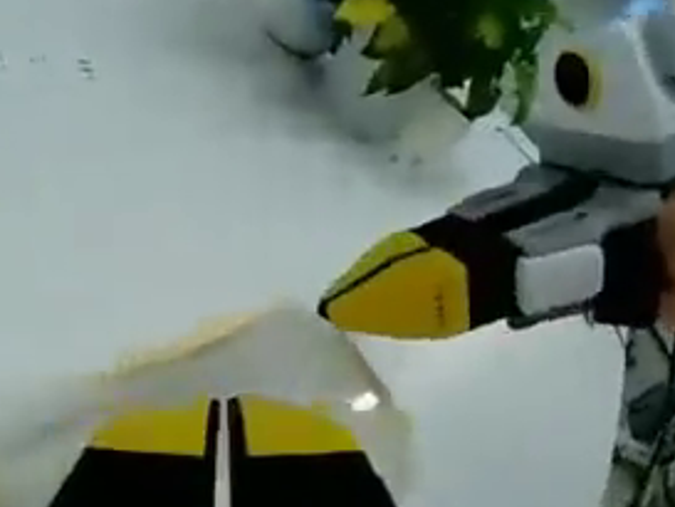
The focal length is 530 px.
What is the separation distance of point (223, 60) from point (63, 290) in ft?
1.27

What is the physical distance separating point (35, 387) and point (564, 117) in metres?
0.26

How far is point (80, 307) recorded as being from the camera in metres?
0.24

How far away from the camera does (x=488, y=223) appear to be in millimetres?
215

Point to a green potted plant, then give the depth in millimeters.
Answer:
(431, 1), 500 millimeters

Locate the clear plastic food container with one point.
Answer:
(161,384)

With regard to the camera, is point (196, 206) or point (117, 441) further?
point (196, 206)

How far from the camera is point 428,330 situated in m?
0.17

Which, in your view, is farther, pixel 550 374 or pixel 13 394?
pixel 550 374

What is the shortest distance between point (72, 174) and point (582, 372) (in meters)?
0.63

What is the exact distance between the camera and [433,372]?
1.359 feet

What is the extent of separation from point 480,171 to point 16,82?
2.553ft

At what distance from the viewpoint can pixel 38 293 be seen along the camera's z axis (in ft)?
0.76

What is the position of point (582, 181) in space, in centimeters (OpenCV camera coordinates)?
(10.8, -2.6, 20.8)

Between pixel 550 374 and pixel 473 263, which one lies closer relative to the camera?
pixel 473 263

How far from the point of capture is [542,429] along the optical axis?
46.7 centimetres

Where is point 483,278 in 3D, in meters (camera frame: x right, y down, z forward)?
(0.047, 0.009, 0.164)

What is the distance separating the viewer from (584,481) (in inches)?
18.05

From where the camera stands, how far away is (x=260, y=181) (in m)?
0.43
